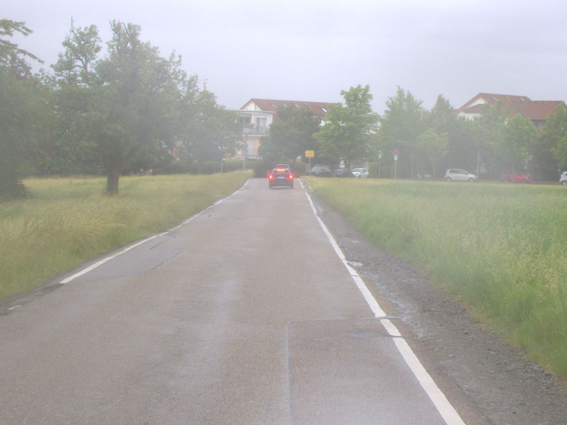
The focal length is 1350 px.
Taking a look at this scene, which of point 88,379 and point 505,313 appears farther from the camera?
point 505,313

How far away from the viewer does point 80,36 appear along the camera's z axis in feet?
209

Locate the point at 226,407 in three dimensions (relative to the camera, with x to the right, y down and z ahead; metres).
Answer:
(-0.37, 1.28, 8.94)

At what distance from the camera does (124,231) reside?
1078 inches

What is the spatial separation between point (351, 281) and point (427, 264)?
3.47 metres

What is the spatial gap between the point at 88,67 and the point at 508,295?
5093 cm

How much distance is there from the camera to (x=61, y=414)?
866 centimetres

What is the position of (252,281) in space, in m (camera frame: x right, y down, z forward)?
(-0.43, 0.96, 18.95)

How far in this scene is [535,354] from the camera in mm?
11739

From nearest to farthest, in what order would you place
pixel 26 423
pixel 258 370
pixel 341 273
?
pixel 26 423 → pixel 258 370 → pixel 341 273

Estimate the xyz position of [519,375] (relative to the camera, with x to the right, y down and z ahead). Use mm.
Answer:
(1913, 1317, 10973)

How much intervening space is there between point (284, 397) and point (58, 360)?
2542 millimetres

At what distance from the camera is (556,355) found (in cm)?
1136

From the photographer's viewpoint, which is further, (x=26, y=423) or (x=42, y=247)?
(x=42, y=247)

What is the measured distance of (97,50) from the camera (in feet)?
207

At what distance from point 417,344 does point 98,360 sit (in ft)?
10.8

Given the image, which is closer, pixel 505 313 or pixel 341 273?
pixel 505 313

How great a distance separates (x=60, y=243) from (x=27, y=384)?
11.6 meters

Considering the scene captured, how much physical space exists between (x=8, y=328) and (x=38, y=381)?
367 cm

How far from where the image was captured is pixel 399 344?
12.6 meters

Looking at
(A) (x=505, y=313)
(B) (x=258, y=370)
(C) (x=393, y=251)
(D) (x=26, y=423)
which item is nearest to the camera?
(D) (x=26, y=423)

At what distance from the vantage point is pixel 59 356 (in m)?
11.3

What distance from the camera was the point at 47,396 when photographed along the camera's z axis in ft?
30.6
